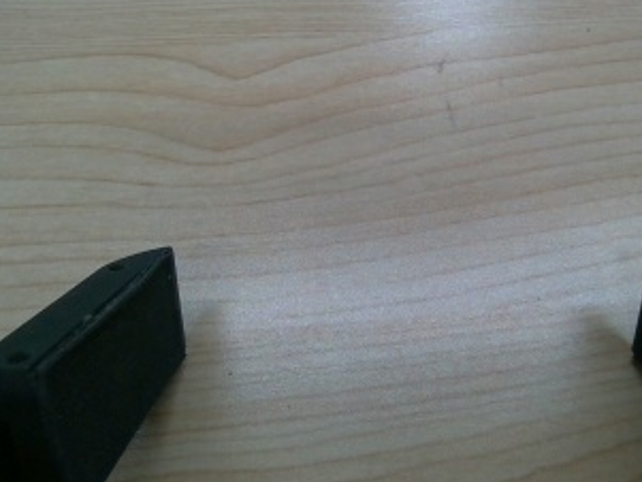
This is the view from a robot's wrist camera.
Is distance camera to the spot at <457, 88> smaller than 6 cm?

no

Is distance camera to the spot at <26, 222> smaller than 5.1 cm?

no

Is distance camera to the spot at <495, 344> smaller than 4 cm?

no

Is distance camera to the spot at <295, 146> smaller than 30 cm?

yes

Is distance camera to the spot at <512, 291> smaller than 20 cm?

yes

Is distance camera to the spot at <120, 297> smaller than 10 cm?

yes

